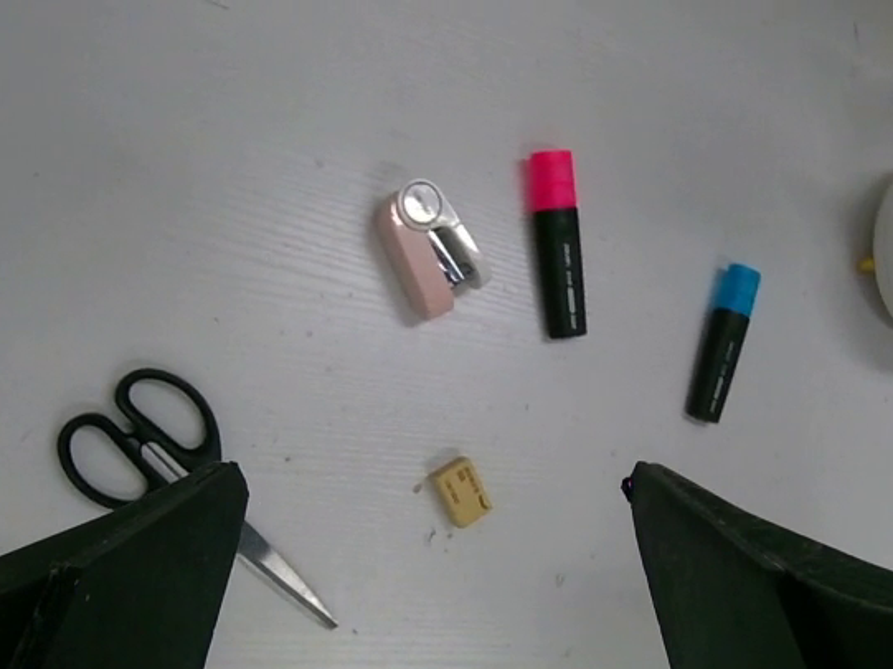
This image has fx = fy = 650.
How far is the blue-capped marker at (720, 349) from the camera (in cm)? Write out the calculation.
True span ≈ 10.6 cm
Edges: (700, 420), (744, 266)
Apparent span = √((744 − 700)² + (420 − 266)²) = 160 px
Depth = focal length × true span ÷ apparent span = 650 × 10.6 ÷ 160 = 43.1 cm
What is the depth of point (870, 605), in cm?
6.7
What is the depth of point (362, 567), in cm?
33.5
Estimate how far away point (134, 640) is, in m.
0.101
